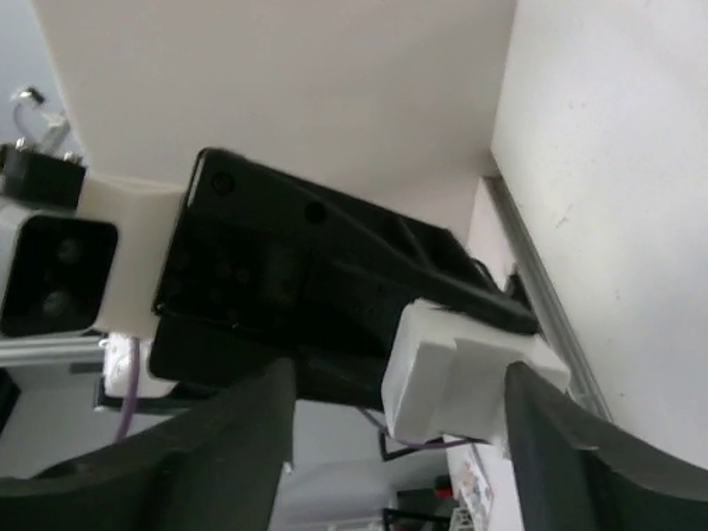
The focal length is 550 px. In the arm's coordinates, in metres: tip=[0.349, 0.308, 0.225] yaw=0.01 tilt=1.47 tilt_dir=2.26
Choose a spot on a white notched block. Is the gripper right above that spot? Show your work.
White notched block: at (450, 359)
Where the gripper would land: (424, 370)
Error right in the image: about 0.003 m
Error up in the image: about 0.003 m
Image right, in the arm's axes = (cos(yaw), sin(yaw)) = (cos(0.01), sin(0.01)) = (1.000, 0.010)
Image up, in the arm's axes = (-sin(yaw), cos(yaw)) = (-0.010, 1.000)
Move = error right * image right + error up * image up = 0.003 * (1.000, 0.010) + 0.003 * (-0.010, 1.000) = (0.003, 0.003) m
Target = tip + move = (0.349, 0.308) + (0.003, 0.003) = (0.352, 0.311) m
Length of the move = sqrt(0.003^2 + 0.003^2) = 0.004 m
Lined up (within 0.02 m)? 0.004 < 0.02, so yes
